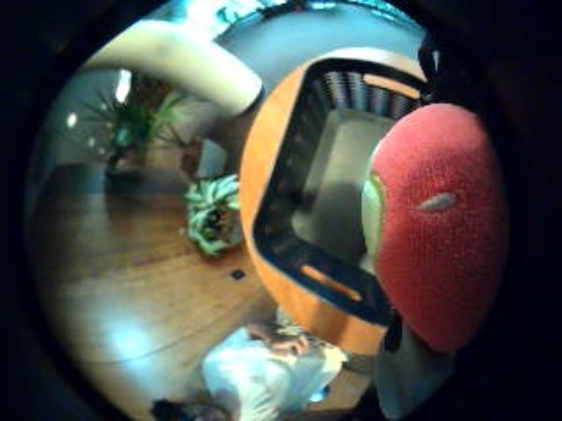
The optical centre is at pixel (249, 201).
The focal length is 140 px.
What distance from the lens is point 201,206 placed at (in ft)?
3.198

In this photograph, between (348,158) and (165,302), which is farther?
(165,302)

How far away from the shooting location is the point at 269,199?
0.247 m

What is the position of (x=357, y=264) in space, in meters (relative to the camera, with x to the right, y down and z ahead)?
(0.230, 0.134, 0.224)

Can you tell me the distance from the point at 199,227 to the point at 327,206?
81.1cm

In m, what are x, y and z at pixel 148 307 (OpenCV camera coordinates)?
(-0.491, 0.521, 0.443)

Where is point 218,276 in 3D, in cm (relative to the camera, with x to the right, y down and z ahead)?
(-20.9, 51.1, 84.0)

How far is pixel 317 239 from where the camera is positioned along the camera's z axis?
0.291m

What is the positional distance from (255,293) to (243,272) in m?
0.181

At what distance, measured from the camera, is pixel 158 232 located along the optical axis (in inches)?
38.03

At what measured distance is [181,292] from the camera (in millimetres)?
634

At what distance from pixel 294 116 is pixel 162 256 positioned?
1032 mm

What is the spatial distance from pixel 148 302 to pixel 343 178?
92.9cm

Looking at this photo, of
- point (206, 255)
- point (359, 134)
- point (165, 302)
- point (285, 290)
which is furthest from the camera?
point (206, 255)

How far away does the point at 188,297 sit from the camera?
0.625 meters

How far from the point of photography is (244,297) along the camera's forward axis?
2.475 ft

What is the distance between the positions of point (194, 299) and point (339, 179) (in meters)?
0.869

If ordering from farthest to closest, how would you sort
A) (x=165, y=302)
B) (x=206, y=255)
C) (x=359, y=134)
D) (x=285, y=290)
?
(x=206, y=255)
(x=165, y=302)
(x=285, y=290)
(x=359, y=134)

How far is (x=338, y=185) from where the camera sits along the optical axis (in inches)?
10.54

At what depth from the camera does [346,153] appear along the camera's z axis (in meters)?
0.255

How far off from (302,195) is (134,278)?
0.916 m

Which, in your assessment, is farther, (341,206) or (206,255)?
(206,255)

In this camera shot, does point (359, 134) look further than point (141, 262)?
No
